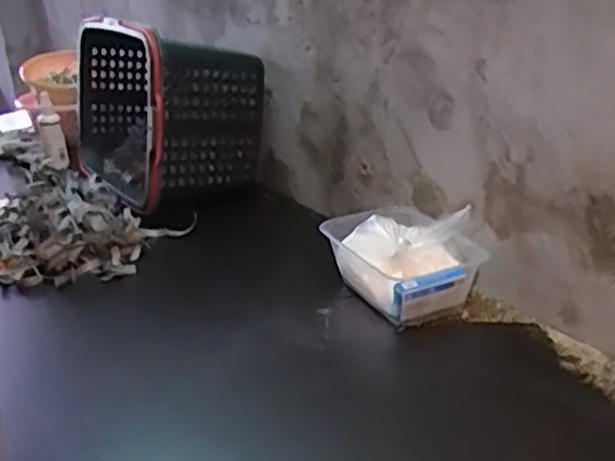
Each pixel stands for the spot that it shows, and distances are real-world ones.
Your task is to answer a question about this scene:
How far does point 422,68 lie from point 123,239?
0.418 meters

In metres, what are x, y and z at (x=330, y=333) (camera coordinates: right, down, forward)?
(0.022, 0.100, 0.668)

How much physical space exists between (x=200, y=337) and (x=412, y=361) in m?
0.225

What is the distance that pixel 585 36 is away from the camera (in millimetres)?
551

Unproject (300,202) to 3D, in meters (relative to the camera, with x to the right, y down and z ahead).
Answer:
(-0.011, -0.044, 1.072)

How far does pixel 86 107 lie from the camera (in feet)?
4.456

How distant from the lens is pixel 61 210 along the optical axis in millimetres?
897

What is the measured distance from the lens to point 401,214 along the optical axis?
79.3 cm

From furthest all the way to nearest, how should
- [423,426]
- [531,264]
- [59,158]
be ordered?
[59,158], [531,264], [423,426]

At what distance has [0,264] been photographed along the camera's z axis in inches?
34.03

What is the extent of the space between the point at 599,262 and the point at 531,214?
80 millimetres

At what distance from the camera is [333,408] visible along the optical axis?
1.852ft

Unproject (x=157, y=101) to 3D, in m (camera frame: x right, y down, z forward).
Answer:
(-0.206, -0.177, 0.957)

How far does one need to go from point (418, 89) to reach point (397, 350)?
10.96 inches

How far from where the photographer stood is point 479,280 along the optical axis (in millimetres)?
717

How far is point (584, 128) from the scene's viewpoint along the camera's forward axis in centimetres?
57.4

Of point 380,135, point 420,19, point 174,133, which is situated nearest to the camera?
point 420,19

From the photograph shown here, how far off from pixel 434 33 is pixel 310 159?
0.348 m

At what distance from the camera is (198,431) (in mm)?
532

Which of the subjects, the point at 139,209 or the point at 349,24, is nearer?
the point at 349,24

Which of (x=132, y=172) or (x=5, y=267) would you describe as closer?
(x=5, y=267)

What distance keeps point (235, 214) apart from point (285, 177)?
0.137 meters

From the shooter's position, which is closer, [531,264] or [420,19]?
[531,264]
